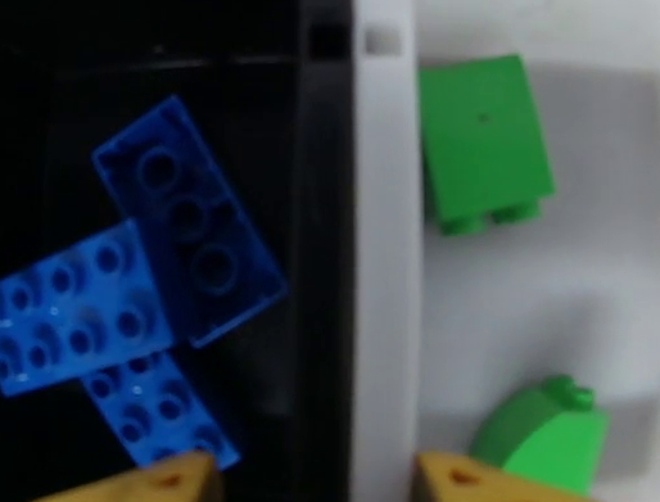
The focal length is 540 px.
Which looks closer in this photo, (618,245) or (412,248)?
(412,248)

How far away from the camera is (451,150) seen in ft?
0.421

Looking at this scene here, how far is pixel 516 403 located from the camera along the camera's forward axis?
15.2cm

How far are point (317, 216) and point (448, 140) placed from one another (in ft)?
0.184

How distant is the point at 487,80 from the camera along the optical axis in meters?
0.128

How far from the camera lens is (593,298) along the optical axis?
0.518 feet

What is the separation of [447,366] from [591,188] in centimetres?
7.3

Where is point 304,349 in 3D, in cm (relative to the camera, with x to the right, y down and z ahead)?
(-0.4, 1.6, 8.8)

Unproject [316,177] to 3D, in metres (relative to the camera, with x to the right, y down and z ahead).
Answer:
(-0.002, -0.012, 0.087)

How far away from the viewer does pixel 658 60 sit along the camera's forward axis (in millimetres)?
145

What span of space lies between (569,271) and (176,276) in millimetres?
117

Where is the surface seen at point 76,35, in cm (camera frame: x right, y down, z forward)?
(-7.1, -5.9, 13.0)

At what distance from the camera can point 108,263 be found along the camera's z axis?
0.403 feet

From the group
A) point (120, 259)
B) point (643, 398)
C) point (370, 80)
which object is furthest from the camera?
point (643, 398)

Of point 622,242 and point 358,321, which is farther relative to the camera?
point 622,242

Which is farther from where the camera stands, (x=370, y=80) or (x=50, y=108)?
(x=50, y=108)

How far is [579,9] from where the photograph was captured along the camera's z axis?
11.7 centimetres

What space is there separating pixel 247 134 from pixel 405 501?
4.57 inches

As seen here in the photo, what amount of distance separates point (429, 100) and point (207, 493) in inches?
4.01

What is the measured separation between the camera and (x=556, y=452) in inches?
5.01

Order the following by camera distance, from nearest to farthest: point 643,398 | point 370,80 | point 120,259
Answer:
point 370,80 → point 120,259 → point 643,398

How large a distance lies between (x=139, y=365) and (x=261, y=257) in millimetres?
48

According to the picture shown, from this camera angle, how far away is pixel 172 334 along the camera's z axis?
0.400ft
